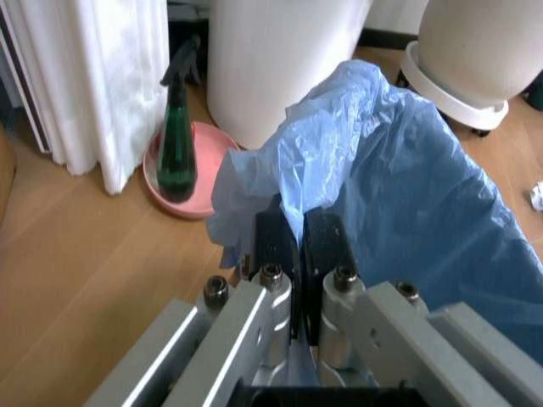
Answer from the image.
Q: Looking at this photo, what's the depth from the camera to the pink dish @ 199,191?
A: 0.578 m.
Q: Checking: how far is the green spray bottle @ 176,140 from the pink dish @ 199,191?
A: 0.115 m.
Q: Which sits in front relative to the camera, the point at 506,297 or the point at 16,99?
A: The point at 506,297.
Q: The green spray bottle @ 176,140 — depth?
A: 0.484 m.
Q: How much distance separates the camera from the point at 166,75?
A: 0.418 m.
